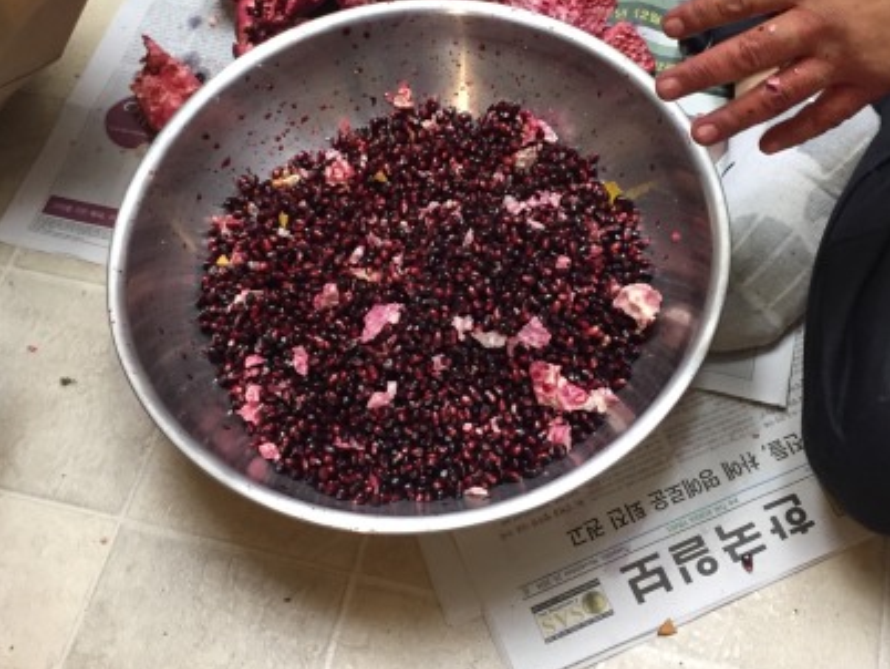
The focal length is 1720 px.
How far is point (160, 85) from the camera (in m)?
1.210
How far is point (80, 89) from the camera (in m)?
1.258
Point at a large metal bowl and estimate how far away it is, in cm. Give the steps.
Pixel: (357, 89)
Edge pixels: (109, 275), (711, 165)
Size in pixels = √((711 - 109)² + (275 - 165)²) = 612 px
Physical size ≈ 39.4 cm
Distance from the camera = focal length × physical size / size in pixels = 1720 × 39.4 / 612 = 110.7 cm
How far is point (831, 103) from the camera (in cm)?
92.6
